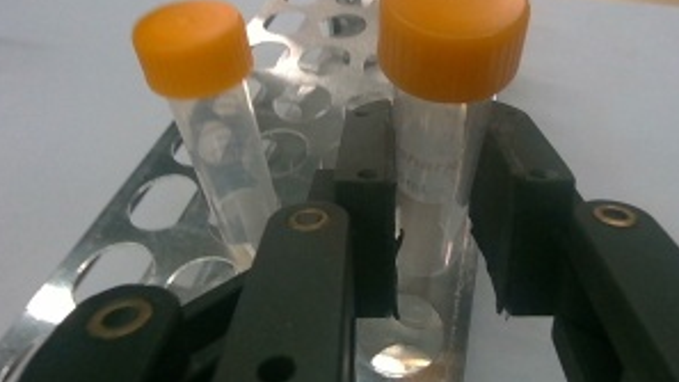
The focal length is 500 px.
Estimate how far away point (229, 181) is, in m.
0.12
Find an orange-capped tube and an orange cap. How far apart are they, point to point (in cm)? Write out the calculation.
Orange-capped tube: pixel (453, 1), depth ≈ 6.0 cm
Orange cap: pixel (190, 42), depth ≈ 9.2 cm
Difference across the image ≈ 4.5 cm
Depth difference = 9.2 - 6.0 = 3.2 cm
Total distance = √(difference across the image² + depth difference²) = √(4.5² + 3.2²) = 5.5 cm
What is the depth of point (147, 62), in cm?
9.4
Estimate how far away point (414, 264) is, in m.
0.09
